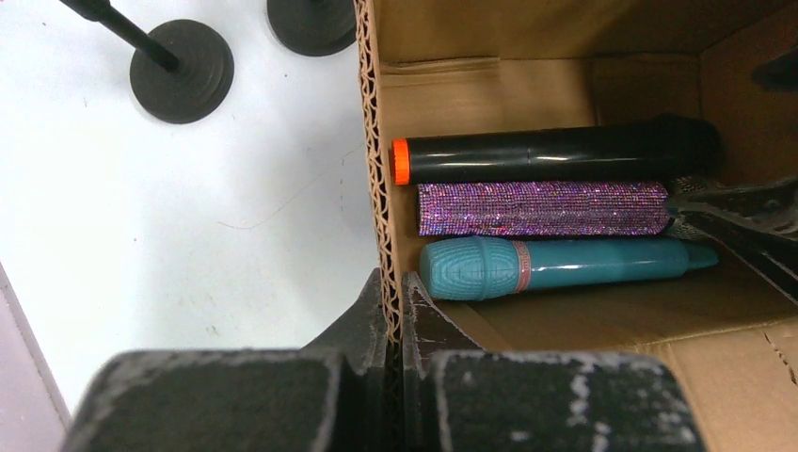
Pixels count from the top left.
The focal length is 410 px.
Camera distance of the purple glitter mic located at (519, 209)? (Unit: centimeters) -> Around 27.7 centimeters.
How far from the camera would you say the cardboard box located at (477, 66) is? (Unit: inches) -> Around 12.0 inches.
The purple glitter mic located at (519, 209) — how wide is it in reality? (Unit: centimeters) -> Around 3.7 centimeters.
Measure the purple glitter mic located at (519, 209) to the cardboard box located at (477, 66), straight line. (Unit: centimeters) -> Around 11.5 centimeters.
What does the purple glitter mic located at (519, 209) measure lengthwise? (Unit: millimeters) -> Around 170 millimeters.
